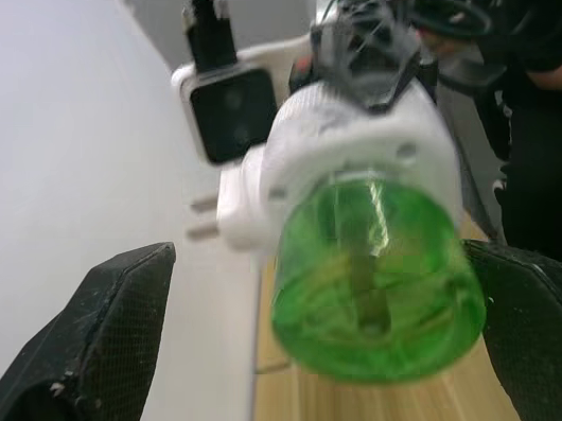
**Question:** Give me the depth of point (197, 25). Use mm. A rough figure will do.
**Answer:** 188mm

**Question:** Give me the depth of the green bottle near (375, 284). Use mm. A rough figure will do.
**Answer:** 78mm

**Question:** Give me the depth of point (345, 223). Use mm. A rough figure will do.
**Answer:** 85mm

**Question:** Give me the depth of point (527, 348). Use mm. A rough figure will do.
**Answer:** 74mm

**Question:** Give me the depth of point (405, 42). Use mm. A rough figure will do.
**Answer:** 109mm

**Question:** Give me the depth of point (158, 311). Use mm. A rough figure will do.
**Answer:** 85mm

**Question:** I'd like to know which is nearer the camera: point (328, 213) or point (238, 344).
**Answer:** point (328, 213)

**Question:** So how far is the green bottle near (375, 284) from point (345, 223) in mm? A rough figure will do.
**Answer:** 14mm

